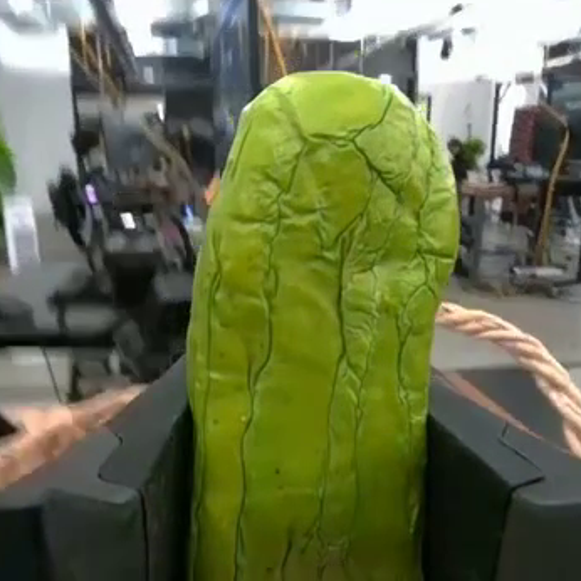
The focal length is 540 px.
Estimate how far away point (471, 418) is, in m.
0.076
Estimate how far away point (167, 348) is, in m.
0.463
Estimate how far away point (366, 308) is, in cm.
7.6
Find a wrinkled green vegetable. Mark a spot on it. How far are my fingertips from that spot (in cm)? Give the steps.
Where the fingertips would meet: at (296, 374), depth ~ 10.9 cm
Wrinkled green vegetable: at (334, 220), depth ~ 7.6 cm
Ahead = object depth - fingertip depth = 7.6 - 10.9 = -3.3 cm
Right of the fingertips ~ 0.2 cm
Down from the fingertips ~ -2.7 cm
Straight-line distance = sqrt(ahead**2 + right**2 + down**2) = sqrt((-3.3)**2 + 0.2**2 + (-2.7)**2) = 4.3 cm
